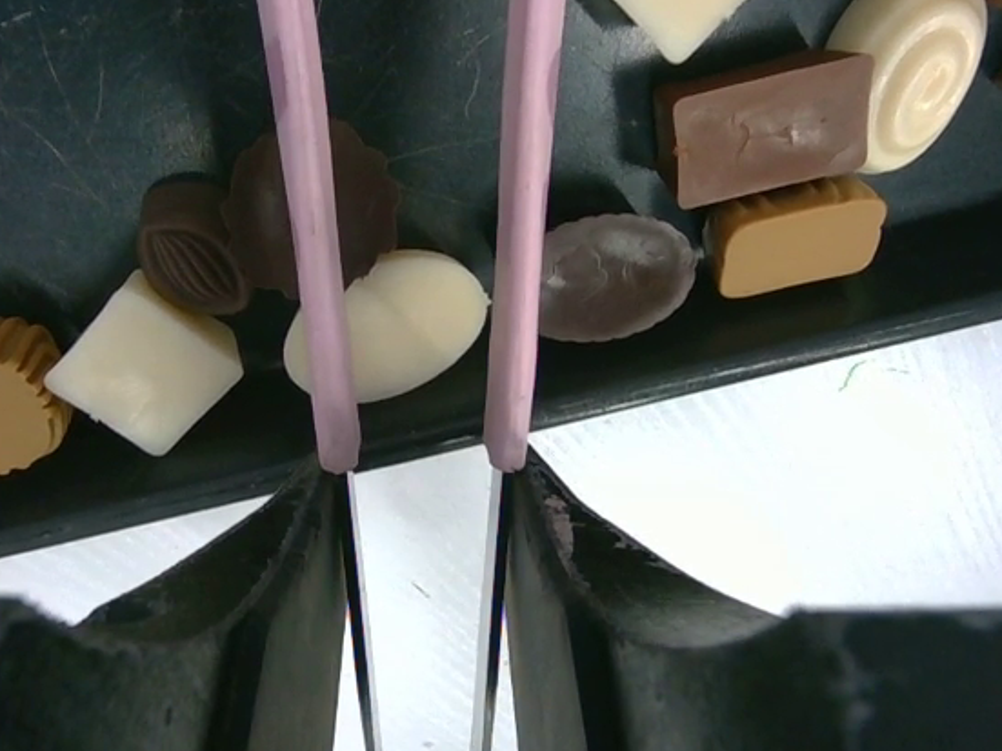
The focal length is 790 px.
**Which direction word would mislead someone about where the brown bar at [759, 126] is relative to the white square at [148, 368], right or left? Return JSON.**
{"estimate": "left"}

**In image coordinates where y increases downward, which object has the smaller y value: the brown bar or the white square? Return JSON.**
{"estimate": "the brown bar"}

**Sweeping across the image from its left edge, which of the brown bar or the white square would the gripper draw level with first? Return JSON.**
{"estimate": "the white square"}

